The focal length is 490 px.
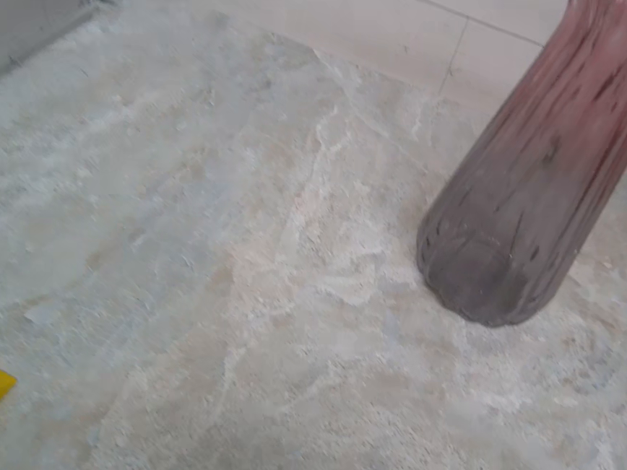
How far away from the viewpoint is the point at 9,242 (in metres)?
0.305

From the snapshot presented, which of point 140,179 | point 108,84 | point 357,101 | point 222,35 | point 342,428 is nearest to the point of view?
point 342,428

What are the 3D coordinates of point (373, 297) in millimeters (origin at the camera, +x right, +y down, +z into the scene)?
(41, 40, 320)

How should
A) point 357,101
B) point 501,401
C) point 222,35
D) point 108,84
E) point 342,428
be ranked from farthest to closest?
point 222,35 → point 357,101 → point 108,84 → point 501,401 → point 342,428

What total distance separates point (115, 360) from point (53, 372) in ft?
0.092

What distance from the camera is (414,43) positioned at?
0.533 m

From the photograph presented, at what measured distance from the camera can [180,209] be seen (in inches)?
13.54

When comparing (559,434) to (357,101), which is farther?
(357,101)

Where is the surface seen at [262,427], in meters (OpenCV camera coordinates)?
(-0.025, 0.094, 0.253)

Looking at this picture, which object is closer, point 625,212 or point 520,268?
point 520,268

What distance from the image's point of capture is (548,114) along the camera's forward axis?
9.91 inches

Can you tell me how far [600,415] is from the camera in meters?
0.287

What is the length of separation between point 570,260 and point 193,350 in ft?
0.753

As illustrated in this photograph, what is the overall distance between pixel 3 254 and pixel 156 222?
8.4 centimetres

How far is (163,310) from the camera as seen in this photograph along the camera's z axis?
0.290 m

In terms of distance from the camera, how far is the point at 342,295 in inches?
12.47

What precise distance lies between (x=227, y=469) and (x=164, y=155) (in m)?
0.225

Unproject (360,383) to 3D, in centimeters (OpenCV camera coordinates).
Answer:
(2.8, 8.1, 27.7)

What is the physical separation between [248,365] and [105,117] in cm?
23.0

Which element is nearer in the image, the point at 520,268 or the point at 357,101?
the point at 520,268

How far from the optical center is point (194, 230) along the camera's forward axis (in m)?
0.334

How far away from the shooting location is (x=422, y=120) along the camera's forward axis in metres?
0.479

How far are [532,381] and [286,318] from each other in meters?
0.161
